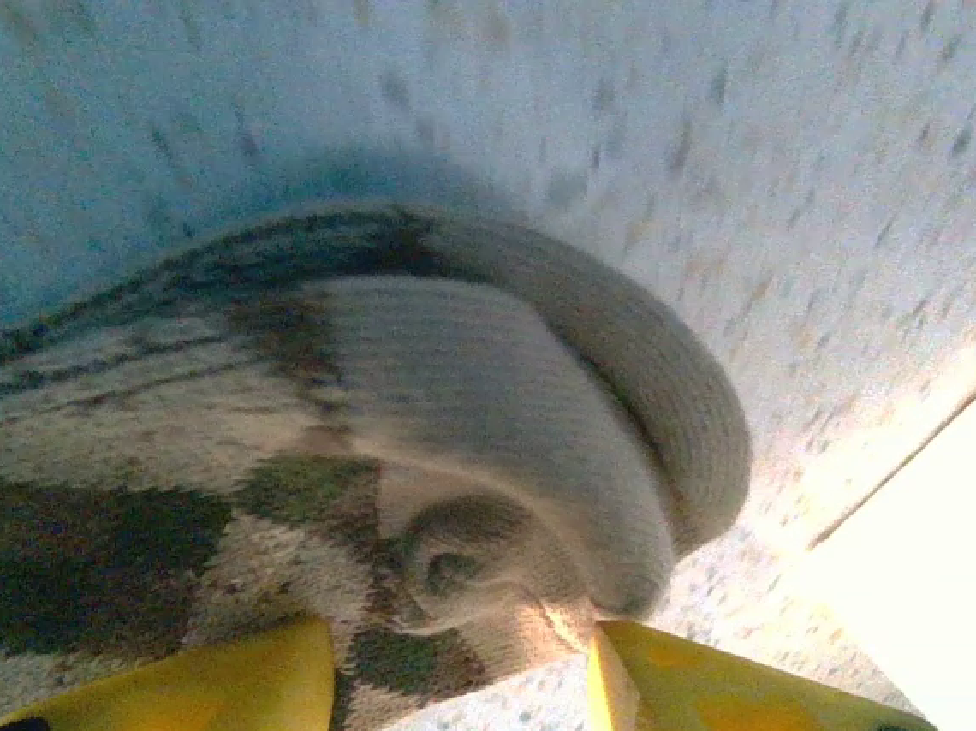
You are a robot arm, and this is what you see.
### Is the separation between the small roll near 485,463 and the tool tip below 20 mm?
no

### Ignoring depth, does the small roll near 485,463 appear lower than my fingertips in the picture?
no

